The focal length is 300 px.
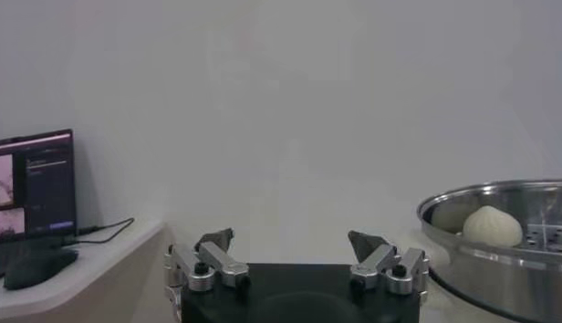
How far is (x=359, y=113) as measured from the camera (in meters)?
0.687

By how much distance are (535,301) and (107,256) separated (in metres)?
0.603

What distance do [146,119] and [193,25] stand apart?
0.249 metres

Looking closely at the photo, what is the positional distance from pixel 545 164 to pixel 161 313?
0.986 metres

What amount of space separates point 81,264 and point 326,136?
538 millimetres

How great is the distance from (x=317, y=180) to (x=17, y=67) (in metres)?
0.781

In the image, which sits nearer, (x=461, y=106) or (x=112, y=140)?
(x=461, y=106)

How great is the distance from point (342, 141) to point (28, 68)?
0.783 m

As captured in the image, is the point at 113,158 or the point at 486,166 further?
the point at 113,158

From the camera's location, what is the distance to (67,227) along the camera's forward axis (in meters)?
0.689

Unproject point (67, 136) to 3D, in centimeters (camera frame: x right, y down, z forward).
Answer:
(-51.5, -6.0, 71.5)

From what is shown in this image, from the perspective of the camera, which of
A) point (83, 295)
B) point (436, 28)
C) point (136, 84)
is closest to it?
point (436, 28)

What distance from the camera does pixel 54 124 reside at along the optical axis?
0.736 meters

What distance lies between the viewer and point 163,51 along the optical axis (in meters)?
0.701

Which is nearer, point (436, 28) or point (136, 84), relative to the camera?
point (436, 28)

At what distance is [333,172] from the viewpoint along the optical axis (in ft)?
2.307

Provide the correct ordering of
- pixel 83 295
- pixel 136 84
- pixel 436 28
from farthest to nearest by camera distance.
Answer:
pixel 83 295, pixel 136 84, pixel 436 28

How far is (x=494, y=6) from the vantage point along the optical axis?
0.649m

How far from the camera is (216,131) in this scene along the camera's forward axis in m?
0.710

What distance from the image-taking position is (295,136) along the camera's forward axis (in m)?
0.701

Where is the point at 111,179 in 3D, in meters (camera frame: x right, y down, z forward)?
(-0.418, 0.044, 0.737)

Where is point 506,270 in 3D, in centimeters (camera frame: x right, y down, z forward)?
(21.8, 10.5, 28.7)

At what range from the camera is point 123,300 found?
0.762 meters
